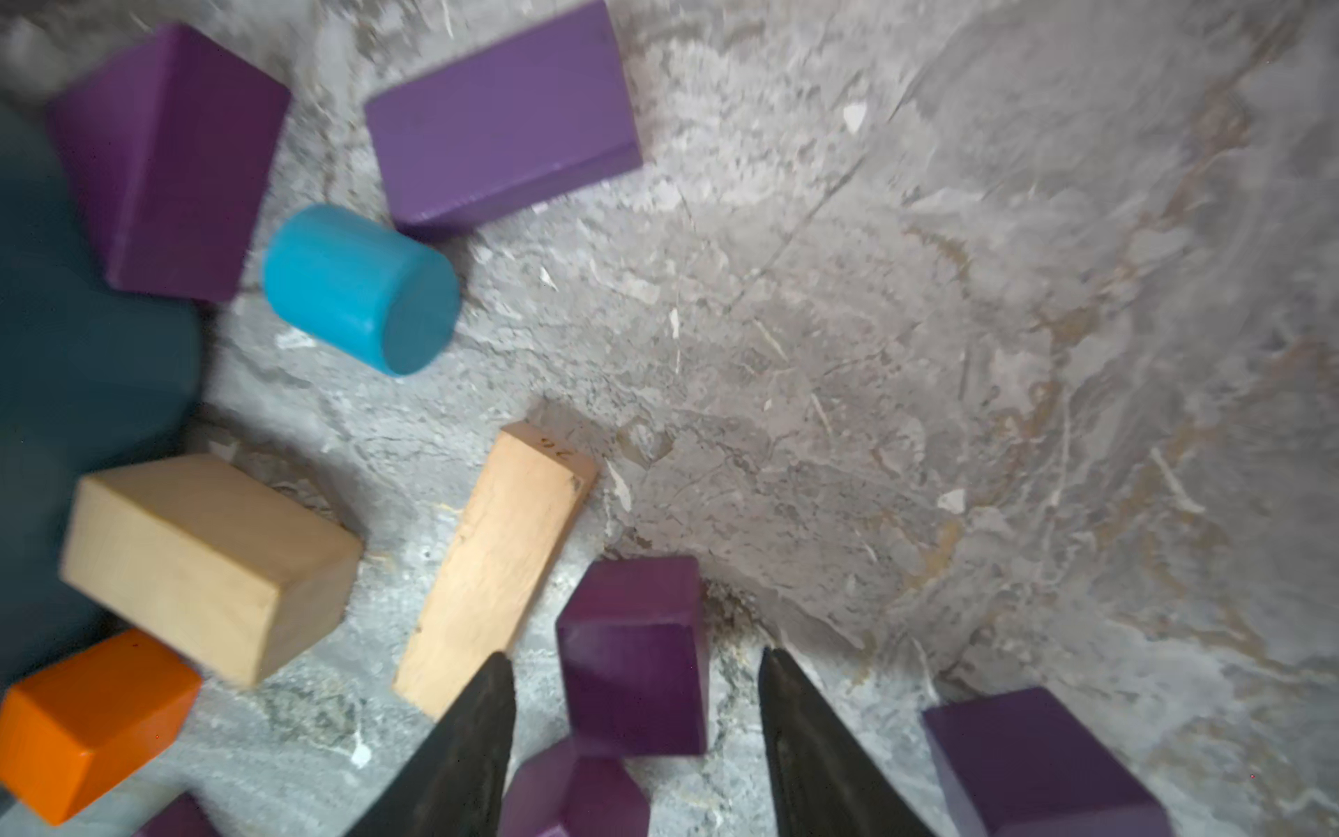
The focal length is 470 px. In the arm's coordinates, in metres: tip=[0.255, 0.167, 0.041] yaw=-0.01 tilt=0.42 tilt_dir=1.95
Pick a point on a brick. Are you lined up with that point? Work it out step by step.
Brick: at (630, 620)
Where the gripper would land: (646, 673)
Error right in the picture ≈ -0.003 m
Error up in the picture ≈ 0.010 m
Picture right, in the arm's axes = (cos(yaw), sin(yaw)) = (cos(-0.01), sin(-0.01)) = (1.000, -0.010)
Picture up, in the arm's axes = (-sin(yaw), cos(yaw)) = (0.010, 1.000)
Move = error right · picture right + error up · picture up = -0.003 · (1.000, -0.010) + 0.010 · (0.010, 1.000) = (-0.003, 0.010) m
New position = tip + move = (0.255, 0.167) + (-0.003, 0.010) = (0.252, 0.177) m
Distance to move = √((-0.003)² + 0.010²) = 0.010 m
Lined up (within 0.02 m)? 0.010 < 0.02, so yes
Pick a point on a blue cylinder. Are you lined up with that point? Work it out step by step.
Blue cylinder: at (360, 286)
Where the gripper would land: (646, 673)
Error right in the picture ≈ -0.062 m
Error up in the picture ≈ 0.074 m
Picture right, in the arm's axes = (cos(yaw), sin(yaw)) = (cos(-0.01), sin(-0.01)) = (1.000, -0.010)
Picture up, in the arm's axes = (-sin(yaw), cos(yaw)) = (0.010, 1.000)
Move = error right · picture right + error up · picture up = -0.062 · (1.000, -0.010) + 0.074 · (0.010, 1.000) = (-0.061, 0.075) m
New position = tip + move = (0.255, 0.167) + (-0.061, 0.075) = (0.194, 0.242) m
Distance to move = √((-0.061)² + 0.075²) = 0.097 m
Lined up (within 0.02 m)? 0.097 ≥ 0.02, so no
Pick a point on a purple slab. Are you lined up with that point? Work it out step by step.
Purple slab: at (509, 129)
Where the gripper would land: (646, 673)
Error right in the picture ≈ -0.033 m
Error up in the picture ≈ 0.109 m
Picture right, in the arm's axes = (cos(yaw), sin(yaw)) = (cos(-0.01), sin(-0.01)) = (1.000, -0.010)
Picture up, in the arm's axes = (-sin(yaw), cos(yaw)) = (0.010, 1.000)
Move = error right · picture right + error up · picture up = -0.033 · (1.000, -0.010) + 0.109 · (0.010, 1.000) = (-0.032, 0.109) m
New position = tip + move = (0.255, 0.167) + (-0.032, 0.109) = (0.223, 0.276) m
Distance to move = √((-0.032)² + 0.109²) = 0.114 m
Lined up (within 0.02 m)? 0.114 ≥ 0.02, so no
